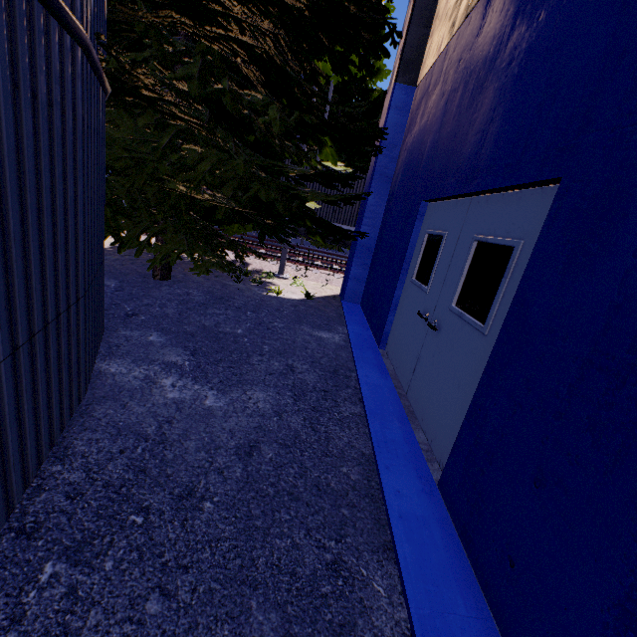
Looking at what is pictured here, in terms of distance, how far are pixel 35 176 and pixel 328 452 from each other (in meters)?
2.86

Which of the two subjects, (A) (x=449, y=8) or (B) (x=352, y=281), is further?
(B) (x=352, y=281)

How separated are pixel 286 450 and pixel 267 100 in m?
5.18

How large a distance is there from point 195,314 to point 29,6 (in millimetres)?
4239

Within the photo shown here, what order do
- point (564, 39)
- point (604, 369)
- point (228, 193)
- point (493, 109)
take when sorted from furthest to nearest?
point (228, 193)
point (493, 109)
point (564, 39)
point (604, 369)

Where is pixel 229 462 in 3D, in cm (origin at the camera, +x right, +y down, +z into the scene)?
(-72, 116, 257)

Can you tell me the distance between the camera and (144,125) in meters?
4.71

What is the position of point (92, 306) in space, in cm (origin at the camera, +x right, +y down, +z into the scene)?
(-220, -12, 310)

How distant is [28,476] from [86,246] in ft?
5.64

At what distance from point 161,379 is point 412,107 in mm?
7310

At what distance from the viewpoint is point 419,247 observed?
191 inches

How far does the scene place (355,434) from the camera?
326cm

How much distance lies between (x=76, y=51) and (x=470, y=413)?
374 centimetres

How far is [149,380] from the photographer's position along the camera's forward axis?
3.39 metres

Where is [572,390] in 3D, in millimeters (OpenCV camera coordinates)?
(1296, 368, 1623)

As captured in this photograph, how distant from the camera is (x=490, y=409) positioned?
7.35 ft

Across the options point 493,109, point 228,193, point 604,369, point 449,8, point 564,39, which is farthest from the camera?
point 449,8

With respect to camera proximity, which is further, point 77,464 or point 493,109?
point 493,109

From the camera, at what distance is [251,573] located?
1835 mm

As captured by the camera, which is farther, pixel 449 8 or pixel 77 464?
pixel 449 8

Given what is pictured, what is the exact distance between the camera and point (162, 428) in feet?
9.09

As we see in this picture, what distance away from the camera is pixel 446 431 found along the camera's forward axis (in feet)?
9.78

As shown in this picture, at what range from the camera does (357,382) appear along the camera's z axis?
4340 millimetres
